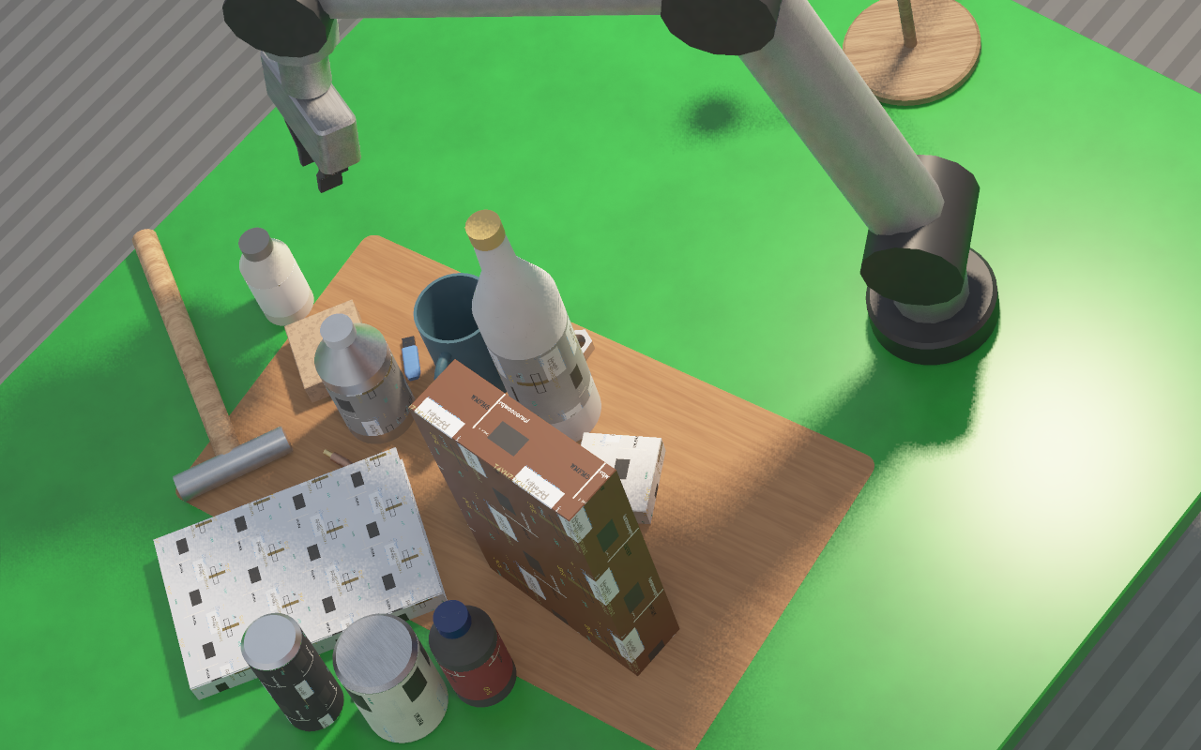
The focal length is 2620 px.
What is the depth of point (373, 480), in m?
2.379
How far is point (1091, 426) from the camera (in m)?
2.286
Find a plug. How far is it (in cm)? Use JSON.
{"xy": [337, 458], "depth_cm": 241.6}
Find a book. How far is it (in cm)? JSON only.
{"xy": [298, 566], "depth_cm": 234.7}
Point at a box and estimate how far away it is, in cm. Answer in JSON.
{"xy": [547, 516], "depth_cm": 204.7}
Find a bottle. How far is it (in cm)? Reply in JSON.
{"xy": [471, 653], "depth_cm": 218.9}
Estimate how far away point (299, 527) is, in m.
2.369
